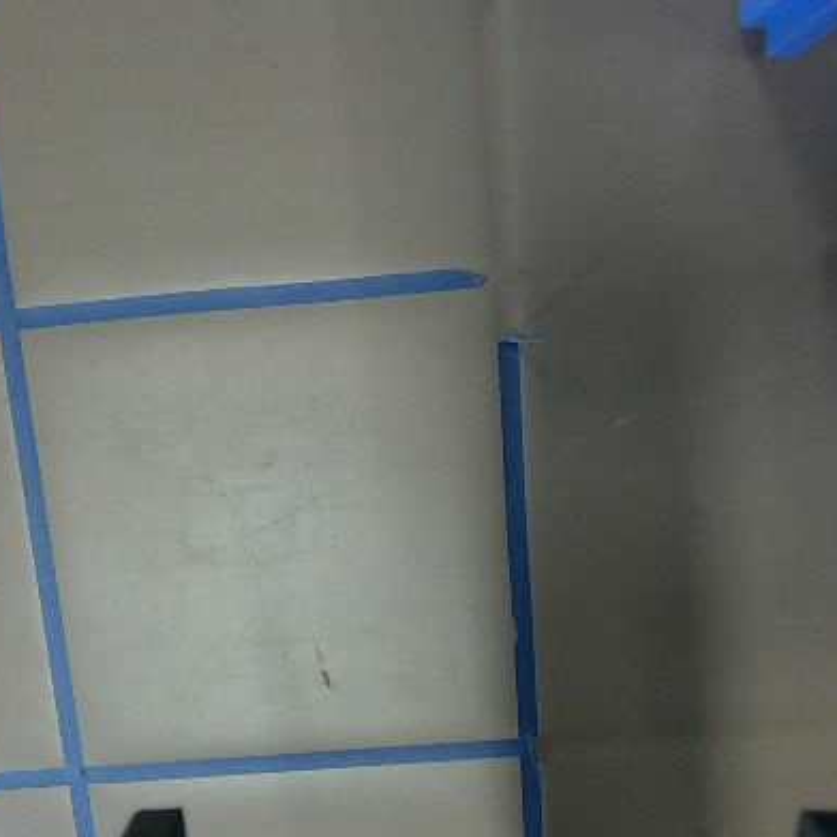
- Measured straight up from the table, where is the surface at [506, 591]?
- It's 0.0 in up.
